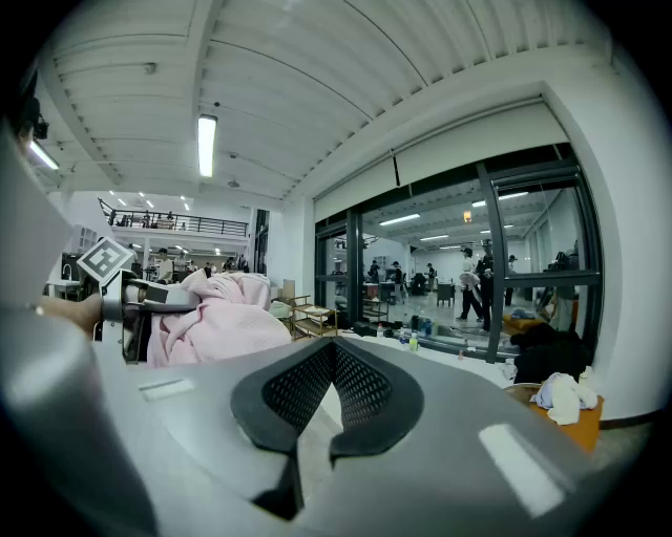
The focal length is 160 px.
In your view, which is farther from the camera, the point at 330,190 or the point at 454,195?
the point at 454,195

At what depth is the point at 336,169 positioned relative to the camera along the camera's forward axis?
2.05m

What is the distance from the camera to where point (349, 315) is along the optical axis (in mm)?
2122

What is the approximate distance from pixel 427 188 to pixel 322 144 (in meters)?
1.49

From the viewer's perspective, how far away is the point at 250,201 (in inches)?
124.99

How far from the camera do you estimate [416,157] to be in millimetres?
1380

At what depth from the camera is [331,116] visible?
1.42 m

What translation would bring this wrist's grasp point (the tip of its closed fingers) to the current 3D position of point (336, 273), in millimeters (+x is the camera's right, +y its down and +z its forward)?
(19, 99, 2458)

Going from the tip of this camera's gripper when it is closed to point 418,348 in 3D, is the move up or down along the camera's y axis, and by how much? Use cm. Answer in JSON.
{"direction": "down", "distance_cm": 78.0}

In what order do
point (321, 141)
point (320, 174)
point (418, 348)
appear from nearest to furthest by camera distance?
point (418, 348) < point (321, 141) < point (320, 174)

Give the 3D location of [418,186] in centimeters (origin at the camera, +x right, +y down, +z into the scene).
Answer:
(97.1, -91.5, 163.2)

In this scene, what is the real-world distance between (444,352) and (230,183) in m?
3.50

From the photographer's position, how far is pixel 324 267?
2918 mm

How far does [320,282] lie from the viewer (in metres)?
2.90

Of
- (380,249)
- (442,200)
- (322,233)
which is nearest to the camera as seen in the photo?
(322,233)

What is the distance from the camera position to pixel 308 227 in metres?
2.83

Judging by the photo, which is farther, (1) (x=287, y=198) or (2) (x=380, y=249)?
(2) (x=380, y=249)

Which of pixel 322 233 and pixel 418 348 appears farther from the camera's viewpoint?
pixel 322 233

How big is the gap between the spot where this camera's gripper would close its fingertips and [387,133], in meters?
2.04

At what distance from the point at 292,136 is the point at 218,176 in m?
1.74

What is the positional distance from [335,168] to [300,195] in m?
1.10

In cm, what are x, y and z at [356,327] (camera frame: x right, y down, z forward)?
(26.2, 81.0, 191.5)

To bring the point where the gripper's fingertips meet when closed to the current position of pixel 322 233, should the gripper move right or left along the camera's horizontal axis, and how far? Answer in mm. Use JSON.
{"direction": "left", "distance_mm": 219}

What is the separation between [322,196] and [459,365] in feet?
9.75

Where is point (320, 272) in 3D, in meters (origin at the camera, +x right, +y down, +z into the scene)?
(-0.275, 0.152, 2.886)

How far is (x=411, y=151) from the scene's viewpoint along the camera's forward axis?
1423 millimetres

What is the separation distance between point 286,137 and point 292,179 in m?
1.04
